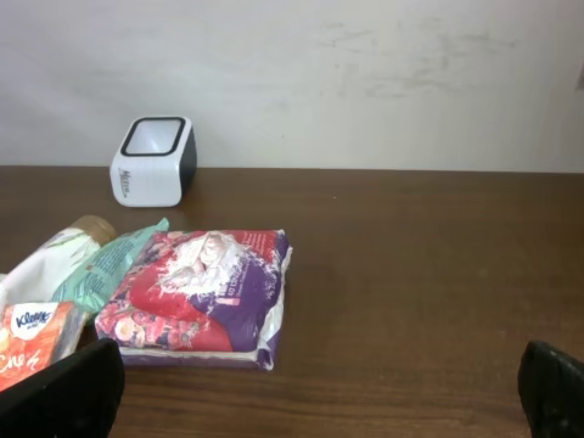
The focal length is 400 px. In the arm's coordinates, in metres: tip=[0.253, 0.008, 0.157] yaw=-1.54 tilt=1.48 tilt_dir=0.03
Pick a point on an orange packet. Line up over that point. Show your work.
Orange packet: pixel (37, 338)
Going straight down, the gripper lands: below the picture
Error right in the picture ≈ -0.193 m
Error up in the picture ≈ 0.124 m
Picture right, in the arm's axes = (cos(yaw), sin(yaw)) = (cos(-1.54), sin(-1.54)) = (0.031, -1.000)
Picture up, in the arm's axes = (-sin(yaw), cos(yaw)) = (1.000, 0.031)
Move = error right × picture right + error up × picture up = -0.193 × (0.031, -1.000) + 0.124 × (1.000, 0.031) = (0.118, 0.197) m
Goal = tip + move = (0.253, 0.008) + (0.118, 0.197) = (0.371, 0.205) m
Distance to move = √(0.118² + 0.197²) = 0.230 m
Already lined up (within 0.02 m)? 0.230 ≥ 0.02, so no
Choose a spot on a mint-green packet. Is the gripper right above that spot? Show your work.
Mint-green packet: pixel (91, 284)
Going straight down, the gripper lands: below the picture
Error right in the picture ≈ -0.180 m
Error up in the picture ≈ 0.175 m
Picture right, in the arm's axes = (cos(yaw), sin(yaw)) = (cos(-1.54), sin(-1.54)) = (0.031, -1.000)
Picture up, in the arm's axes = (-sin(yaw), cos(yaw)) = (1.000, 0.031)
Move = error right × picture right + error up × picture up = -0.180 × (0.031, -1.000) + 0.175 × (1.000, 0.031) = (0.169, 0.185) m
Goal = tip + move = (0.253, 0.008) + (0.169, 0.185) = (0.422, 0.193) m
Distance to move = √(0.169² + 0.185²) = 0.251 m
Lined up (within 0.02 m)? 0.251 ≥ 0.02, so no
